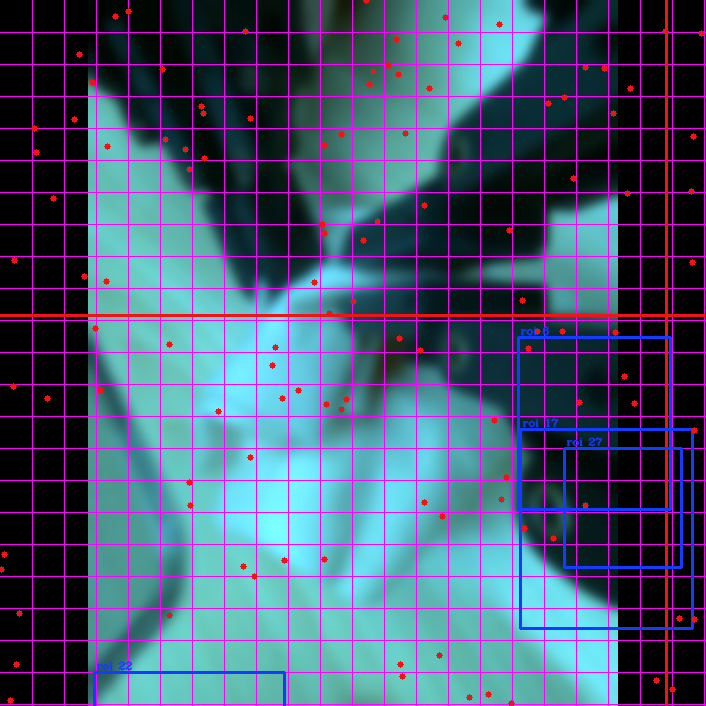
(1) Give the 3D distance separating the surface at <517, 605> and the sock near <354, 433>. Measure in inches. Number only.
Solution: 2.7
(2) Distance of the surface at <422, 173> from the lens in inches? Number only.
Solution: 5.9
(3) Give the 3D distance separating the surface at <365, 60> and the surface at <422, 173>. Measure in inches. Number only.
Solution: 2.2
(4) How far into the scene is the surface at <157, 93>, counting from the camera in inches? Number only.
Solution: 5.3
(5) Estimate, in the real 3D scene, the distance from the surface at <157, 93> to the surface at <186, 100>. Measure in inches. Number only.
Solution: 0.3
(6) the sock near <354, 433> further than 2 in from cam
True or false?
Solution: true
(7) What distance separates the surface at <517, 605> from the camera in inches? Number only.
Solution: 4.9
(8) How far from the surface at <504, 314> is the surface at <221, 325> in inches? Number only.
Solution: 5.7
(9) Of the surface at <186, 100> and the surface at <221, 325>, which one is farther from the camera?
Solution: surface at <221, 325>
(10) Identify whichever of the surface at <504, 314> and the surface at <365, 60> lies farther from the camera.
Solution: surface at <365, 60>
